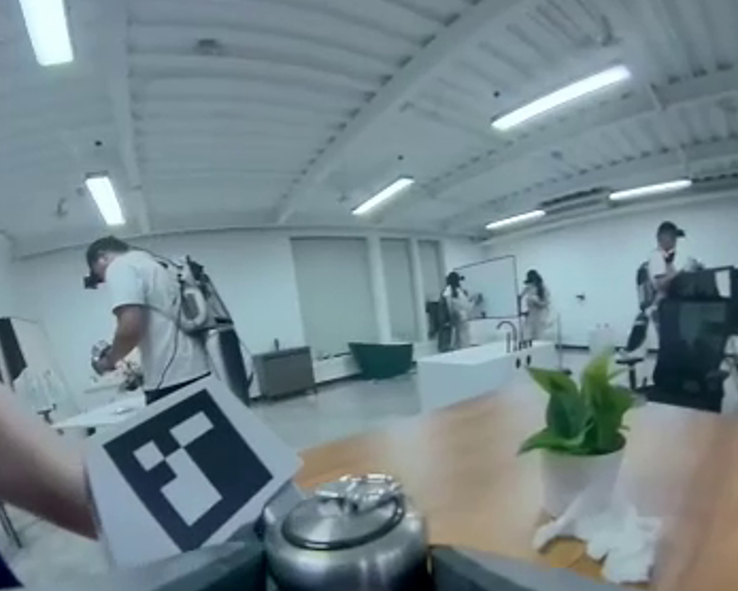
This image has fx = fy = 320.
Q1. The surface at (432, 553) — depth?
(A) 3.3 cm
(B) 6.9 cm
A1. (B)

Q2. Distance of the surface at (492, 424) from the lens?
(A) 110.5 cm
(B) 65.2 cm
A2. (B)

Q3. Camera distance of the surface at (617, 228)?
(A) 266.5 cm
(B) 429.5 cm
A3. (B)

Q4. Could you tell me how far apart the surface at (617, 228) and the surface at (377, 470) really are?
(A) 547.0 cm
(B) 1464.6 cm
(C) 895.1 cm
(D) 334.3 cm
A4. (A)

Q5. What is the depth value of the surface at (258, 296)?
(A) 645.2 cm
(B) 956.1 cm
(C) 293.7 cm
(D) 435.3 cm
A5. (D)

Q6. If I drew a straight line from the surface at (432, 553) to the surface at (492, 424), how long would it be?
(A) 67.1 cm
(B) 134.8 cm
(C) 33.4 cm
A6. (A)

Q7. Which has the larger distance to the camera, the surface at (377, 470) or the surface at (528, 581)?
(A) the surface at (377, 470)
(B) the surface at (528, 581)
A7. (A)

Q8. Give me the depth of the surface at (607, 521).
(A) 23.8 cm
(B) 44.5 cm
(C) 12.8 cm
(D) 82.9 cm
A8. (A)

